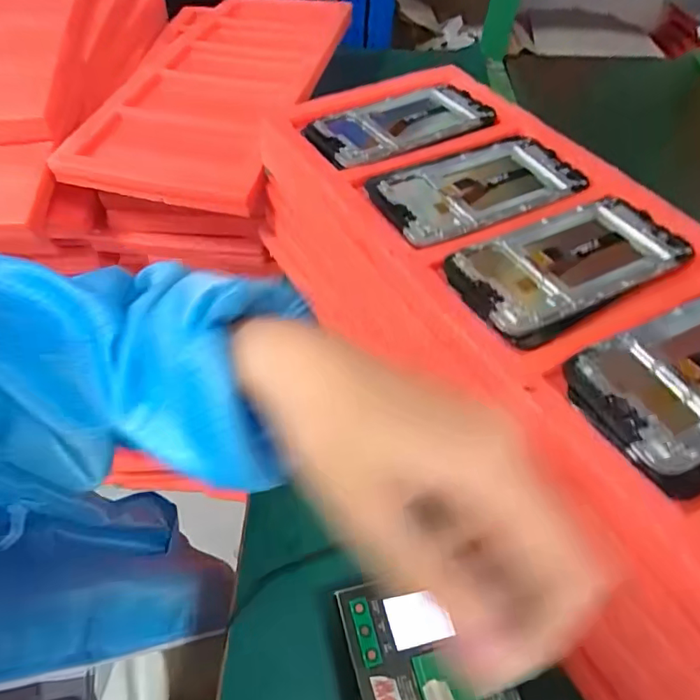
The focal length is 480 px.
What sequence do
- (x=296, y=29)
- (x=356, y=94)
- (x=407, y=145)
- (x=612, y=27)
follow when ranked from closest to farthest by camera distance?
(x=407, y=145) → (x=356, y=94) → (x=296, y=29) → (x=612, y=27)

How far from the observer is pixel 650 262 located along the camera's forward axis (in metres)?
0.324

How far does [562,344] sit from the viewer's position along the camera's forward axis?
0.914 feet

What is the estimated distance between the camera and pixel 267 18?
0.776 meters

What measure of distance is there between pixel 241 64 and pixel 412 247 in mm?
514

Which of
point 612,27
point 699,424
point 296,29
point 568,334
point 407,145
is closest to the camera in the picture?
point 699,424

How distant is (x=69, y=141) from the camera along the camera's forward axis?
1.652ft

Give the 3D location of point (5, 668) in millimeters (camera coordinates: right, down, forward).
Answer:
(-187, 173, 238)

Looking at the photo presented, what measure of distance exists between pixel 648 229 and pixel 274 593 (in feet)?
1.207

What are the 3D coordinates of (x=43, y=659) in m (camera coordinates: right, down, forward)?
(-0.181, 0.183, 0.260)

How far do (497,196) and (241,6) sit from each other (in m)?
0.684

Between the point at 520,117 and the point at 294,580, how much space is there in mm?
424

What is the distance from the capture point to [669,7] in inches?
77.49

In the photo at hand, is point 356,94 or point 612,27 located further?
point 612,27

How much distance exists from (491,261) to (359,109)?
0.207 metres

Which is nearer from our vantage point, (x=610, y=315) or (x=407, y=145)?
(x=610, y=315)

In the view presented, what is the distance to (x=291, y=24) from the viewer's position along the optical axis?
745 mm

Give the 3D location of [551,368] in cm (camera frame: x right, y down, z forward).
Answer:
(10.9, 1.1, 26.8)

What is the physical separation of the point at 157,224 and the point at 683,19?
2387 mm

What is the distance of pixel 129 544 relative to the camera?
0.422 metres

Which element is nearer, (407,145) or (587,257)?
(587,257)

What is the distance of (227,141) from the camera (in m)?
0.538

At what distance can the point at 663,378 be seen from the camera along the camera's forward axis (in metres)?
0.265
